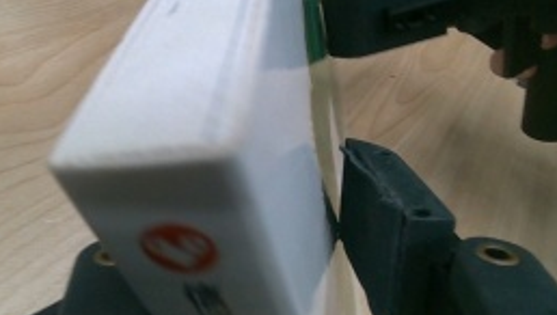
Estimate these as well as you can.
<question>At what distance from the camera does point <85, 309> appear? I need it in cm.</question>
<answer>5.8cm</answer>
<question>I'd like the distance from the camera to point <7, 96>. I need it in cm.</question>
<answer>16.5cm</answer>
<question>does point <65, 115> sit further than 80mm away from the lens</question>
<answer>yep</answer>
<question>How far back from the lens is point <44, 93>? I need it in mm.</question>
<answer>174mm</answer>
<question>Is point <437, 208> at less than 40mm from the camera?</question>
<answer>nope</answer>
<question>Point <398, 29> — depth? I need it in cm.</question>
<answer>15.5cm</answer>
